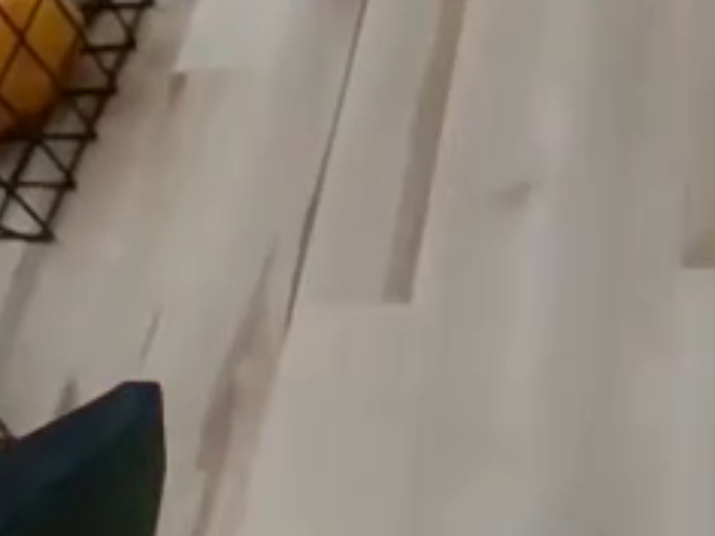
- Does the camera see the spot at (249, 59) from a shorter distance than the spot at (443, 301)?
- nope
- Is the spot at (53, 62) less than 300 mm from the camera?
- nope
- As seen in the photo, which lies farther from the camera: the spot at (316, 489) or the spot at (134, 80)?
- the spot at (134, 80)
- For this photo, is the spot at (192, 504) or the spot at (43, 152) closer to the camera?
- the spot at (192, 504)
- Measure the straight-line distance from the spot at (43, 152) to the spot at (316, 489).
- roughly 214 mm
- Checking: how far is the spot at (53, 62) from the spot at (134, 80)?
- roughly 36 mm
